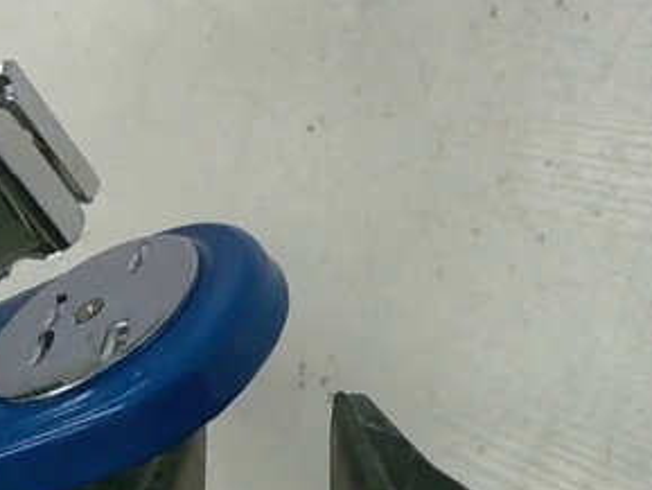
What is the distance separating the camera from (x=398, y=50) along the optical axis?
13.50 inches

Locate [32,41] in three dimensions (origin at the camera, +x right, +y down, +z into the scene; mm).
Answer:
(-158, -109, 477)

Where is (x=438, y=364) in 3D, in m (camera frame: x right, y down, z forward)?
(0.040, 0.043, 0.321)

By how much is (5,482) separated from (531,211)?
223mm

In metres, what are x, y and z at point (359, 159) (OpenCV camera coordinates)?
(0.013, -0.033, 0.349)

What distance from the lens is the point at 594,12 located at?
0.986 ft

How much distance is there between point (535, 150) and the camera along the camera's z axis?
0.307 metres

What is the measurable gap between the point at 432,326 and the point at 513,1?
0.117m

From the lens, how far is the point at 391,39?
13.60 inches

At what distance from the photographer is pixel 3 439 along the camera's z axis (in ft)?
0.394

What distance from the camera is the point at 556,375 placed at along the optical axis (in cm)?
29.6

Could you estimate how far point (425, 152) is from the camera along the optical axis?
13.09 inches

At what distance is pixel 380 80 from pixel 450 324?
3.86 inches

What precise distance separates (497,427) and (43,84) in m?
0.302

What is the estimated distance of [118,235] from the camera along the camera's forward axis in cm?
42.6

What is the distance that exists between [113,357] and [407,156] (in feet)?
0.751

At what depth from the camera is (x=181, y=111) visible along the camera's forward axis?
40.7cm

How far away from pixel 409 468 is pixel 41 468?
0.051 metres
